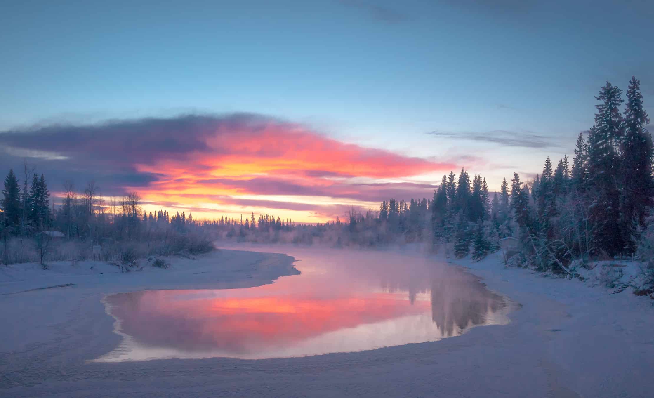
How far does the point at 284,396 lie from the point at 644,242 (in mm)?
16464

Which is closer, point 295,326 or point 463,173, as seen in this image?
point 295,326

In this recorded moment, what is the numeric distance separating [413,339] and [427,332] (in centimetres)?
140

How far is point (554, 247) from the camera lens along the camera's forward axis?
91.1ft

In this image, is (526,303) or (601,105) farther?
(601,105)

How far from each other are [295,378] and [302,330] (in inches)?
208

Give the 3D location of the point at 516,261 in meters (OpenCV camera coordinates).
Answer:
(17.86, 5.86, 35.41)

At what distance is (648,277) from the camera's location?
1530 cm

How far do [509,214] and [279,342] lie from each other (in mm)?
72356

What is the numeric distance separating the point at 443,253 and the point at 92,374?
61053 millimetres

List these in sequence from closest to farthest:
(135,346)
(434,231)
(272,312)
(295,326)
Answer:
(135,346), (295,326), (272,312), (434,231)

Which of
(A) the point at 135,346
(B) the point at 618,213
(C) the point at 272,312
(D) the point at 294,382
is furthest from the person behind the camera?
(B) the point at 618,213

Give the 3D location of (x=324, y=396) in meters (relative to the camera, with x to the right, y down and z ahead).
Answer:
(-0.05, 4.11, 7.79)

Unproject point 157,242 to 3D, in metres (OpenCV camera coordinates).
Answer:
(-20.13, 5.22, 44.62)

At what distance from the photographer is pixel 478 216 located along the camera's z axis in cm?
6888

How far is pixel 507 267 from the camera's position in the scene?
35.9 metres

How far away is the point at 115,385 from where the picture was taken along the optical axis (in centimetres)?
827

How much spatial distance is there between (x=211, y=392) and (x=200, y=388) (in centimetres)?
36

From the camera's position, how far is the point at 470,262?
48406mm

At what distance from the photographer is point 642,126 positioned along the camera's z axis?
84.7 ft

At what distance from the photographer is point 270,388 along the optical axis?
821cm

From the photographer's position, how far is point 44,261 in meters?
25.5

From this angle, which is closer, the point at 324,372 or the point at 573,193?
the point at 324,372
